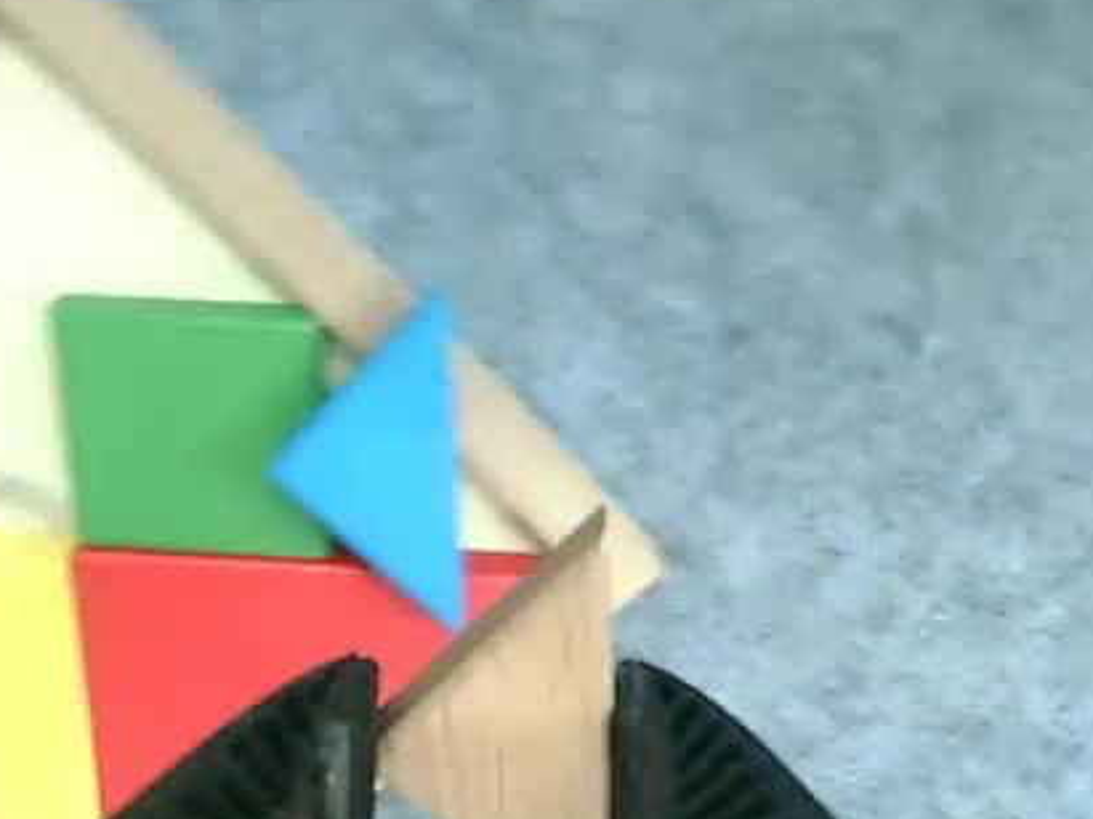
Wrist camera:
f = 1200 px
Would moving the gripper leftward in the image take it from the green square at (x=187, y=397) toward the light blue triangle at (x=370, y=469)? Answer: no
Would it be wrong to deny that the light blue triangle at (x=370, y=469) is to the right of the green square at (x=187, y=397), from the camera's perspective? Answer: yes
